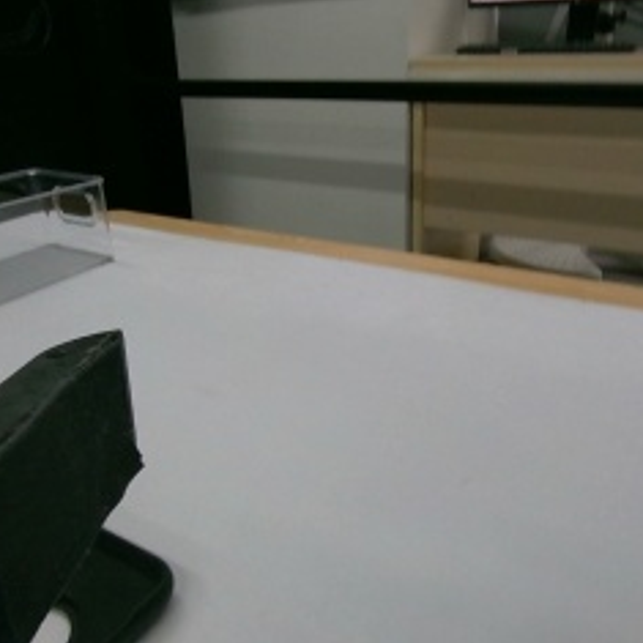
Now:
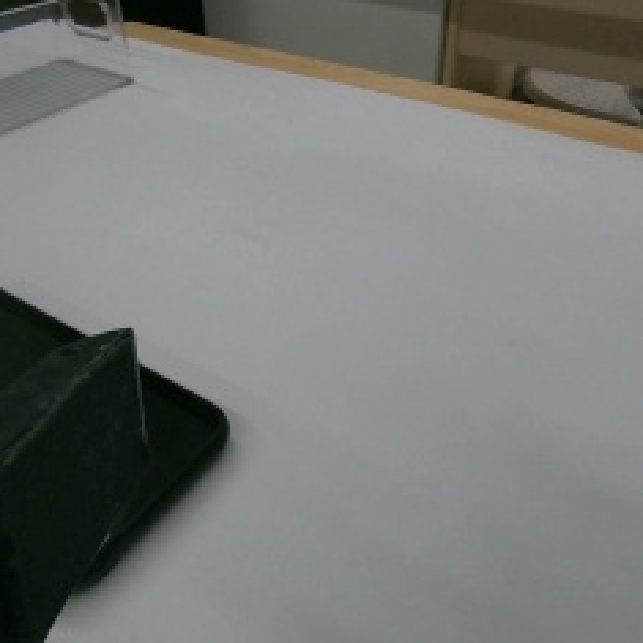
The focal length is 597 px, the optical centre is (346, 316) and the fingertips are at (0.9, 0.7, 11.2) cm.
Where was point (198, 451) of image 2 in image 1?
[139, 605]
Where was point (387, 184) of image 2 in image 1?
[347, 339]
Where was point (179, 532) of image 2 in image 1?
out of view
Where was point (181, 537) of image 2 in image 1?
out of view
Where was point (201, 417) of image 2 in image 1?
[143, 571]
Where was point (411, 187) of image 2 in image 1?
[370, 340]
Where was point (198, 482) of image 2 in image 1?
[137, 640]
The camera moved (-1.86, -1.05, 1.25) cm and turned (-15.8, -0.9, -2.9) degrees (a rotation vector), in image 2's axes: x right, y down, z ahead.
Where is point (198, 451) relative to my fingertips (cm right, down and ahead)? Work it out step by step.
Same point in image 1: (139, 605)
Lens distortion: small
With the camera's turn undone = (139, 605) rotated by (15.8, 0.9, 2.9) degrees = (157, 411)
Parallax in x = 157 − 198 = -41 px
Pixels from centre = 157 − 346 = -189 px
Depth = (focal length × move right − pixels from centre × move ahead) ÷ parallax = (597 × (-1.86) − (-189) × 1.25) ÷ (-41) = (-1110.42 − (-236.25)) ÷ (-41) = -874.17 ÷ (-41) = 21.3 cm
Right of the camera = (x − centre x) × depth ÷ focal length = (198 − 346) × 21.3 ÷ 597 = -5.3 cm
Down from the camera = (y − centre y) × depth ÷ focal length = (451 − 316) × 21.3 ÷ 597 = 4.8 cm
From the fingertips = (right, down, depth) − fingertips = (-5.3, 4.8, 21.3) − (0.9, 0.7, 11.2) = (-6.2, 4.1, 10.1) cm
Would the fingertips close on that exact spot? no
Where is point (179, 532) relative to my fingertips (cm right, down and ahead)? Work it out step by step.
Same point in image 1: out of view, so can't triangulate
Estimated depth ≈ 18.8 cm
Right of the camera = (x − centre x) × depth ÷ focal length = (179 − 346) × 18.8 ÷ 597 = -5.3 cm
Down from the camera = (y − centre y) × depth ÷ focal length = (532 − 316) × 18.8 ÷ 597 = 6.8 cm
From the fingertips = (right, down, depth) − fingertips = (-5.3, 6.8, 18.8) − (0.9, 0.7, 11.2) = (-6.2, 6.1, 7.6) cm
Would the fingertips close on that exact spot? no
